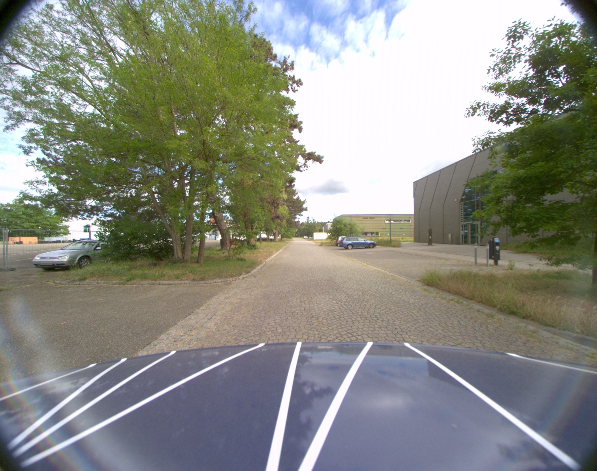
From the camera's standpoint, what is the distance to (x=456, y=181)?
25.3 metres

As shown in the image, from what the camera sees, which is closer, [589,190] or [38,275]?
[589,190]

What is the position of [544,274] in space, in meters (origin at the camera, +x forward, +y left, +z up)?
(7.18, -8.39, -1.26)

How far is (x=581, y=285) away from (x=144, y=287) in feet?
44.2

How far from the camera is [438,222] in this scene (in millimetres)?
28407

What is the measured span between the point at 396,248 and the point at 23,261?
3225cm

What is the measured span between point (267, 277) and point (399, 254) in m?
13.1

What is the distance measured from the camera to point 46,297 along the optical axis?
20.1 ft

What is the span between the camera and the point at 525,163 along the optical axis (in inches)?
194

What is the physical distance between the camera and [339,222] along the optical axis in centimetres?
3688

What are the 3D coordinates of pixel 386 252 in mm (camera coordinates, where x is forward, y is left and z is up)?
(20101, -8316, -1390)

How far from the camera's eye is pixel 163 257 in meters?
10.2

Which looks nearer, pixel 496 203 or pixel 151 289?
pixel 496 203

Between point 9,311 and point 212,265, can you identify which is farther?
point 212,265

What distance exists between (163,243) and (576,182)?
15443mm

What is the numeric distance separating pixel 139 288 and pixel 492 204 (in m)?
11.0

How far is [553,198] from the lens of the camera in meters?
5.62

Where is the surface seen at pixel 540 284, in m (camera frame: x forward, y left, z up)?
(6.24, -7.18, -1.38)

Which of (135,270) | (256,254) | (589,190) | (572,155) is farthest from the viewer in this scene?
(256,254)

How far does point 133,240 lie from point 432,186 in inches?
1332

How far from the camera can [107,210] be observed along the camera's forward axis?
1472cm

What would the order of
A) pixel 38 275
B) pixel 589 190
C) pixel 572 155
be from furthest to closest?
pixel 38 275 > pixel 589 190 > pixel 572 155

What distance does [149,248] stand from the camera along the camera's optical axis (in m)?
9.90
